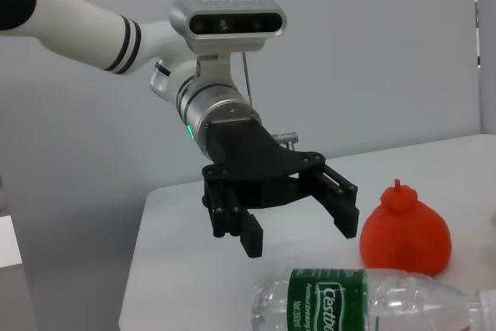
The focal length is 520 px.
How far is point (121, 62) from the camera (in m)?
0.506
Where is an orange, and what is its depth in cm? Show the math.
Location: (407, 232)
Edge pixels: (365, 221), (449, 232)
Span in pixels = √((449 − 365)² + (232 − 221)²) = 85 px
True span ≈ 7.5 cm
Distance = focal length × true span ÷ span in pixels = 520 × 7.5 ÷ 85 = 45.9 cm
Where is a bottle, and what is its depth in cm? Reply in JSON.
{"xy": [380, 301], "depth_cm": 35.5}
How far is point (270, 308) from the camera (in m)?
0.371
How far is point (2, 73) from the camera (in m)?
0.750
